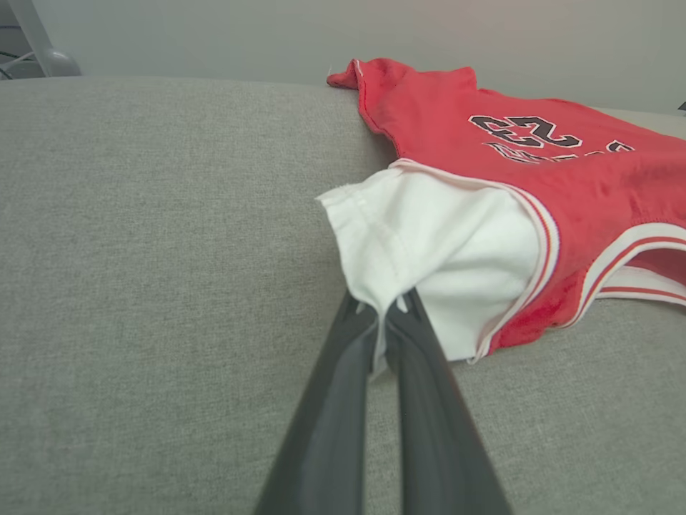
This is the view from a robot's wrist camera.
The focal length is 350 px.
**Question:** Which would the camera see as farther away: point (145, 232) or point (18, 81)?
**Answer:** Point (18, 81).

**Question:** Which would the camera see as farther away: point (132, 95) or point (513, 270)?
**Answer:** Point (132, 95).

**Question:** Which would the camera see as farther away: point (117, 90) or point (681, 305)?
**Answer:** Point (117, 90).

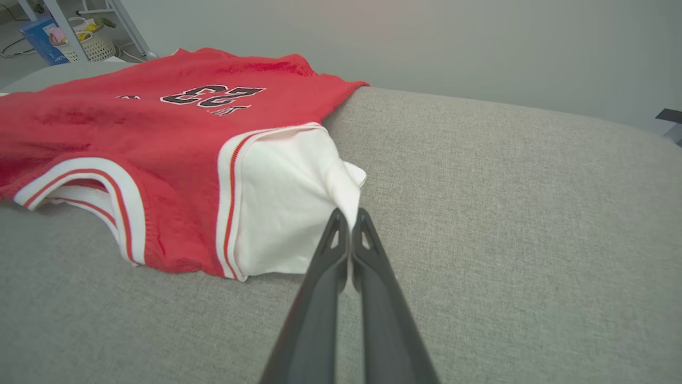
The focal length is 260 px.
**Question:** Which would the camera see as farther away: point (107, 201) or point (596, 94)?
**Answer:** Point (596, 94).

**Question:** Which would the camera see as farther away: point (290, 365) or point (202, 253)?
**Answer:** Point (202, 253).

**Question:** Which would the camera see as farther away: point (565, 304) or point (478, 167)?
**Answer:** Point (478, 167).

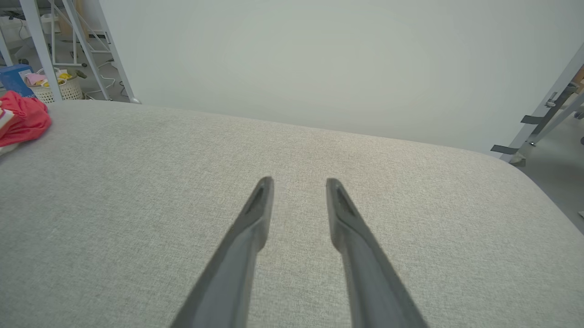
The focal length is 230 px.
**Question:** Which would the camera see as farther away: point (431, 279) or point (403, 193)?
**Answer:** Point (403, 193).

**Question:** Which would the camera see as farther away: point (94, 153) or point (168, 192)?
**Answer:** Point (94, 153).

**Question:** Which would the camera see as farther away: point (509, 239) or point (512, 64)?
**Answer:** Point (512, 64).

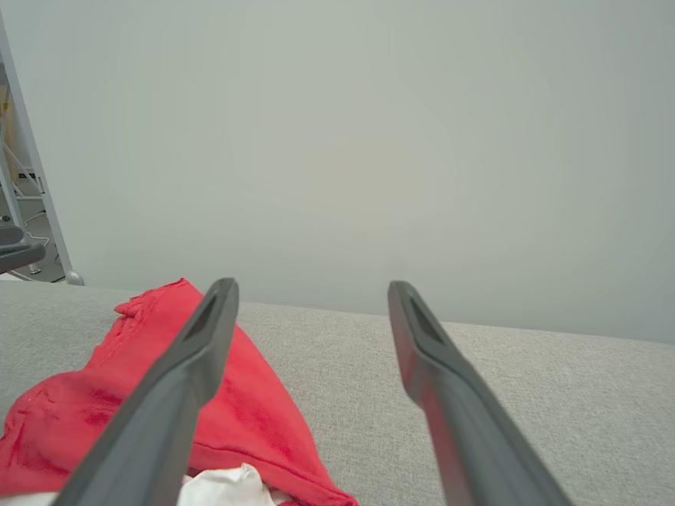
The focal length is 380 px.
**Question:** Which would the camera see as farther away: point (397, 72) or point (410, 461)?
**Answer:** Point (397, 72).

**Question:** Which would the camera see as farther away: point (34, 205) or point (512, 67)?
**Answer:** Point (34, 205).

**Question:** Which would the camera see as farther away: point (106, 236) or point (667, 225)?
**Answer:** Point (106, 236).

